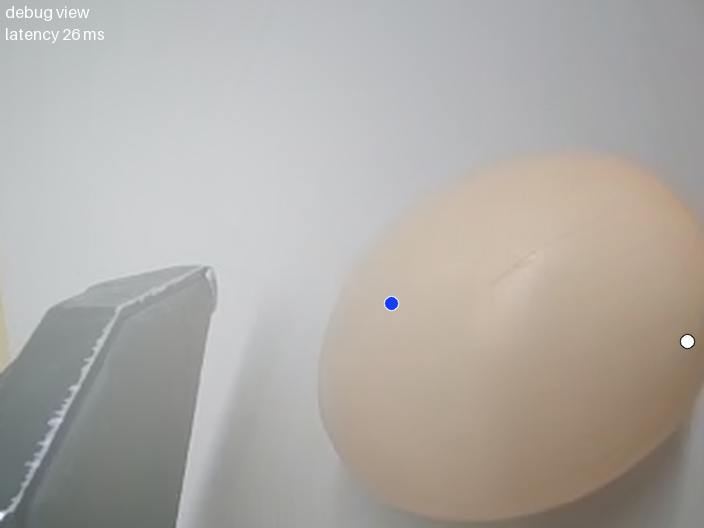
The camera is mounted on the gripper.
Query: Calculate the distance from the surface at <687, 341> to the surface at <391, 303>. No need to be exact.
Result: 0.03 m
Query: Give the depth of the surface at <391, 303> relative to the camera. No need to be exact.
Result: 0.10 m
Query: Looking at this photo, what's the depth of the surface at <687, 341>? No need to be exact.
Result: 0.09 m
